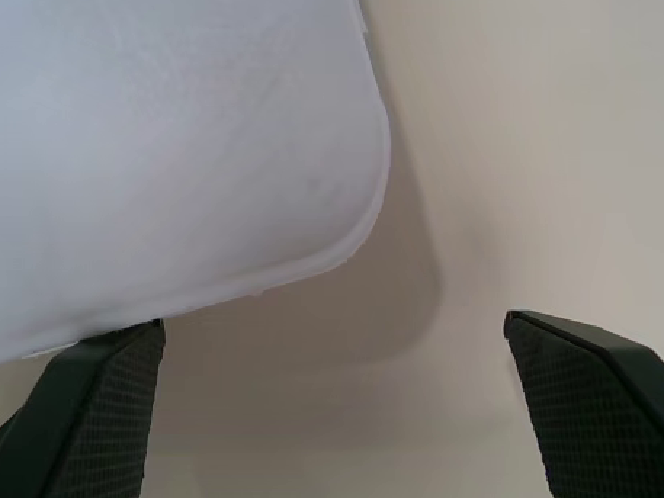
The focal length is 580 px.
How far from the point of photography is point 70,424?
6.0 cm

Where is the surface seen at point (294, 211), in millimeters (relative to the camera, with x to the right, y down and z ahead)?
(-6, -6, 90)

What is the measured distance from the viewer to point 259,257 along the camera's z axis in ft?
0.28

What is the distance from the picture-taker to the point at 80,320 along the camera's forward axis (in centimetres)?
8.2

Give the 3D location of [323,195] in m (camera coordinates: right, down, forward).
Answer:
(-0.001, -0.009, 0.092)

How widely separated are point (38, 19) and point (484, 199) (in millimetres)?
90

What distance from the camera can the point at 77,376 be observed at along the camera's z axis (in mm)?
67

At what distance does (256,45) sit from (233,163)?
0.070ft

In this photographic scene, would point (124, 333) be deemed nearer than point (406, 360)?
Yes

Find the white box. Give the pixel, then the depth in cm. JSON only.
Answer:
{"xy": [82, 125], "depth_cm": 8.8}

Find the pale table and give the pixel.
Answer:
(563, 125)

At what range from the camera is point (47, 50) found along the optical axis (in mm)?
89

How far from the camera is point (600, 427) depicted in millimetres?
73

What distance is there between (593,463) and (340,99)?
0.219ft

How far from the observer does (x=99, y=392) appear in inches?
2.64

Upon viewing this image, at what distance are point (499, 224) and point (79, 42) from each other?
88 mm

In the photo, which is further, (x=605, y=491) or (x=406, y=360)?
(x=406, y=360)

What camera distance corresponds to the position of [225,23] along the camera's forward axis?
0.313 feet
